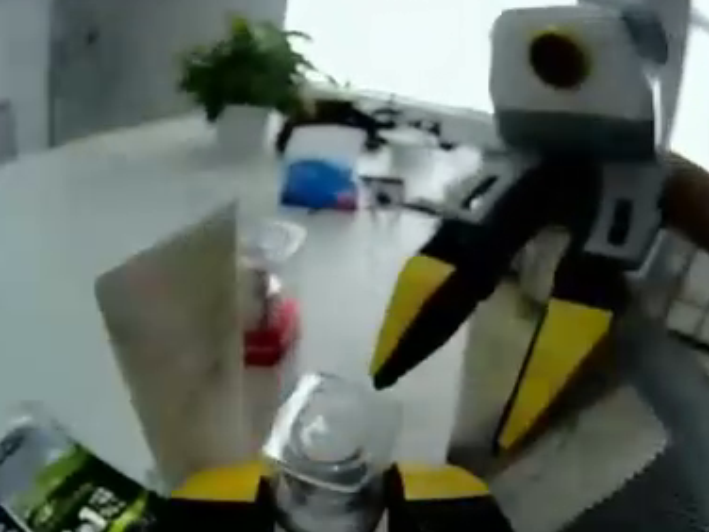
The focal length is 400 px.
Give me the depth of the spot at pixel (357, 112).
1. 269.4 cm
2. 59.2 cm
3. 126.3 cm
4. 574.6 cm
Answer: 3.
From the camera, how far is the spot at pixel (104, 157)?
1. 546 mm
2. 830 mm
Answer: 2.
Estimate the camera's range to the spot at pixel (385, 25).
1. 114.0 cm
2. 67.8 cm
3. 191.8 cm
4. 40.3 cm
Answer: 3.
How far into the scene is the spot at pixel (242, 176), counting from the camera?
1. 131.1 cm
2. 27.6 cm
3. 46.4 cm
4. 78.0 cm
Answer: 4.
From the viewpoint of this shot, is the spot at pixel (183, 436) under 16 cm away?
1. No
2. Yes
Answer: 2.
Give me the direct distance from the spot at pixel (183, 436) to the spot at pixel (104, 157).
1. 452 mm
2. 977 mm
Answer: 2.
